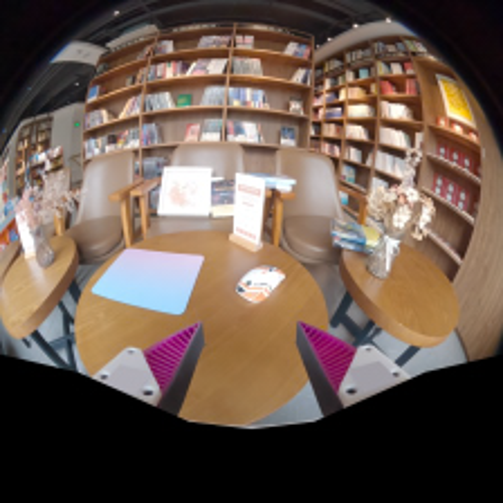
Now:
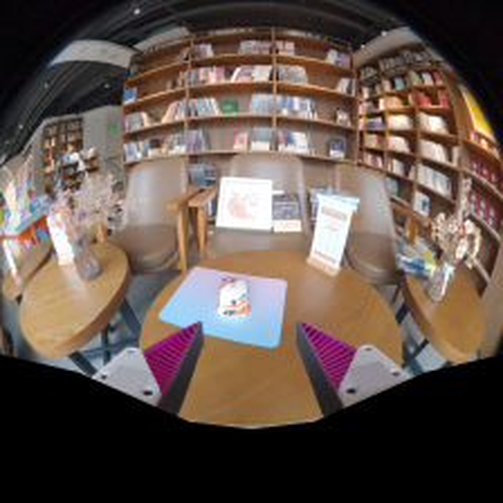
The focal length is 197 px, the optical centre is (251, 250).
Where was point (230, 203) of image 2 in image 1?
[171, 191]
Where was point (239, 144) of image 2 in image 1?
[190, 136]
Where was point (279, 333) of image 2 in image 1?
[186, 302]
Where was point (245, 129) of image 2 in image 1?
[197, 121]
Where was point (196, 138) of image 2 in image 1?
[149, 131]
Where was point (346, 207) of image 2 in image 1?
[261, 182]
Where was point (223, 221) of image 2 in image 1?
[164, 209]
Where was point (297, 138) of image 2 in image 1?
[247, 128]
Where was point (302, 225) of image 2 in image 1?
hidden
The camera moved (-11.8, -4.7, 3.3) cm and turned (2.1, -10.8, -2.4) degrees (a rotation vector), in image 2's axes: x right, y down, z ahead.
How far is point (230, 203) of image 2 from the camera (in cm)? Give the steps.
Same point in image 1: (171, 191)
Lens distortion: too large to triangulate
Depth by eye ≈ 103.1 cm
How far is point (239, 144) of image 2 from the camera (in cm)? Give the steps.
Same point in image 1: (190, 136)
Lens distortion: too large to triangulate
Depth by eye ≈ 187.2 cm
